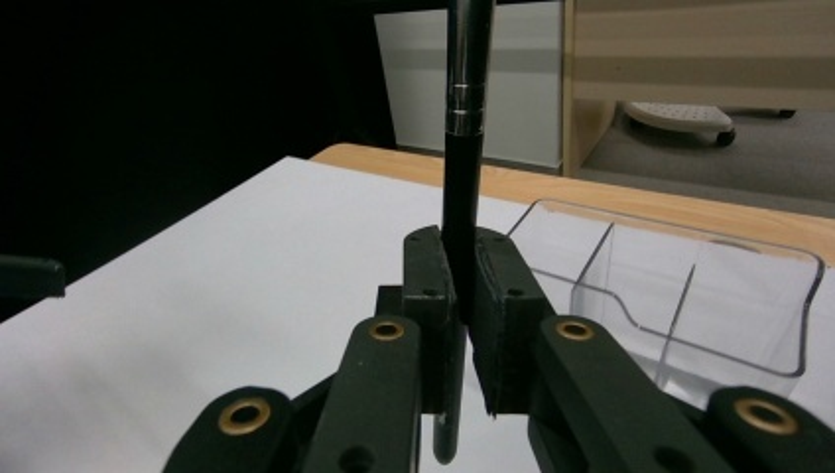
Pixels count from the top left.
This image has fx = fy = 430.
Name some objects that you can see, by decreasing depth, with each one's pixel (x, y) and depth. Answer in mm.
- white paper sheet: [266, 284], 397 mm
- clear plastic tray: [702, 312], 220 mm

